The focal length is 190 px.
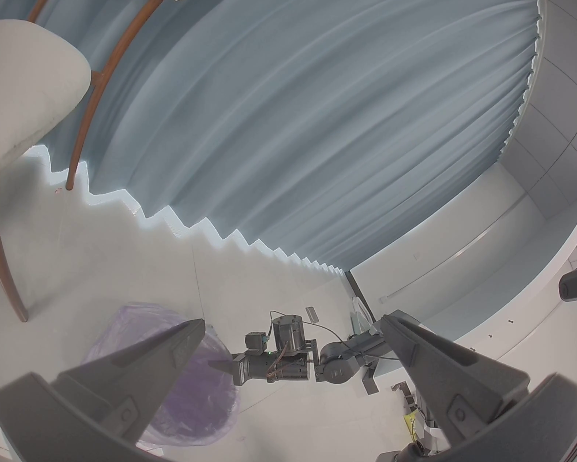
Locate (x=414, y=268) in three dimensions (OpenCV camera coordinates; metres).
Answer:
(1.660, 0.500, 2.196)

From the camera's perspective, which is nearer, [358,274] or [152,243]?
[152,243]

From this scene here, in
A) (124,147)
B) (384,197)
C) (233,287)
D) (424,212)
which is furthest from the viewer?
(424,212)

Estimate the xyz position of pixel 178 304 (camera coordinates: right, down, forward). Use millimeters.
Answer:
(-367, 249, 559)

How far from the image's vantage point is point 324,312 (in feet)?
4.606

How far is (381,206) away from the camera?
1333mm

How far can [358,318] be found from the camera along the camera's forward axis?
1779 mm

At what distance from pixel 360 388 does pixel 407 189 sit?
1537mm

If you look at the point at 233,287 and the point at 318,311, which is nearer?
the point at 233,287

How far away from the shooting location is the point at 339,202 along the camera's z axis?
109.5 cm

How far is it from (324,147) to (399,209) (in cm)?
116.7

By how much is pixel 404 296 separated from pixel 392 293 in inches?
6.60

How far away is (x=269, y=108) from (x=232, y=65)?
17.9cm

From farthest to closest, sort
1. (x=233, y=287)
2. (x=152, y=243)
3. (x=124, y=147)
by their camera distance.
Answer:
1. (x=233, y=287)
2. (x=152, y=243)
3. (x=124, y=147)

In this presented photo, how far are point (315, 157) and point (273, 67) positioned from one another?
0.383 meters

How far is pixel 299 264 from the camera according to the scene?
1.564 meters

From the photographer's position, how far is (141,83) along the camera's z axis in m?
0.303

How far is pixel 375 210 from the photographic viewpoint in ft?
4.431

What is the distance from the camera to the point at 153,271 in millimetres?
548

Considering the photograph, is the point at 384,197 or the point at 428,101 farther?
the point at 384,197

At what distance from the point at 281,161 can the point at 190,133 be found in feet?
1.219

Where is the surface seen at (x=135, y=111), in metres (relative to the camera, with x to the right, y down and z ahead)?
(-0.380, -0.295, 0.337)

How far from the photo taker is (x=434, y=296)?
1997mm
